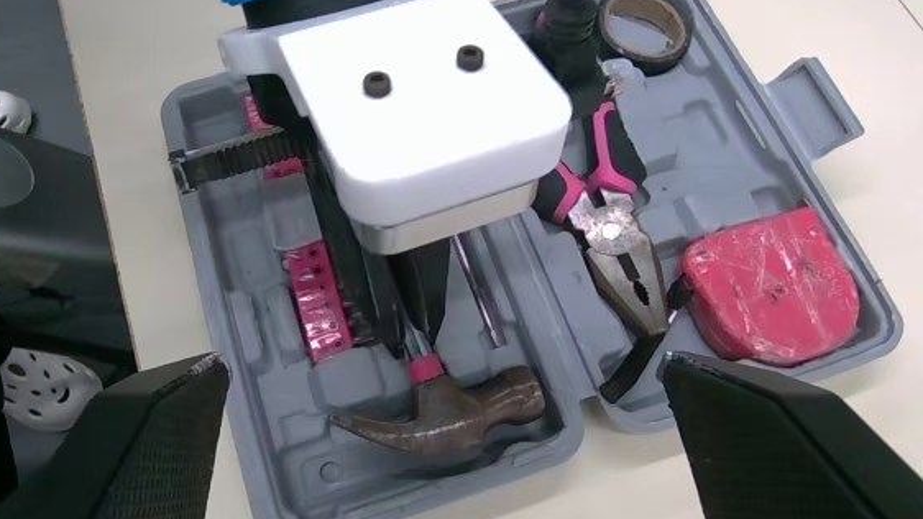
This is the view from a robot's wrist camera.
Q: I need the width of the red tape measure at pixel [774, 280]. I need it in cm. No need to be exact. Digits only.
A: 6
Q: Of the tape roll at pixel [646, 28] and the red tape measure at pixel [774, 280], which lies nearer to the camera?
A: red tape measure
